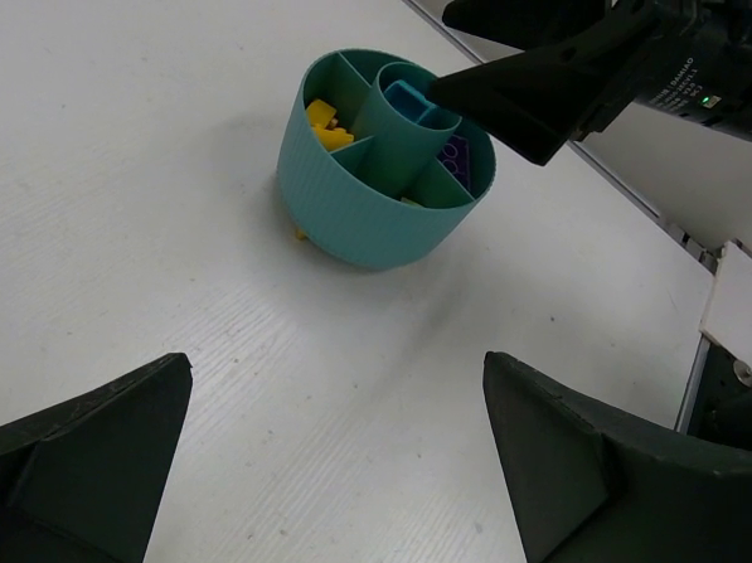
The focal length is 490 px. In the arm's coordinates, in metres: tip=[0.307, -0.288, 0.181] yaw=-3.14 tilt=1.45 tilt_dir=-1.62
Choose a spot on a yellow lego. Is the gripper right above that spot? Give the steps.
Yellow lego: at (321, 112)
Spot straight below the gripper: (241, 481)
Error right in the image ≈ 0.018 m
Error up in the image ≈ 0.248 m
Image right, in the arm's axes = (cos(yaw), sin(yaw)) = (cos(-3.14), sin(-3.14)) = (-1.000, -0.002)
Image up, in the arm's axes = (-sin(yaw), cos(yaw)) = (0.002, -1.000)
Move = error right × image right + error up × image up = 0.018 × (-1.000, -0.002) + 0.248 × (0.002, -1.000) = (-0.018, -0.248) m
Goal = tip + move = (0.307, -0.288) + (-0.018, -0.248) = (0.289, -0.536) m
Distance to move = √((-0.018)² + (-0.248)²) = 0.249 m
Lined up (within 0.02 m)? 0.249 ≥ 0.02, so no
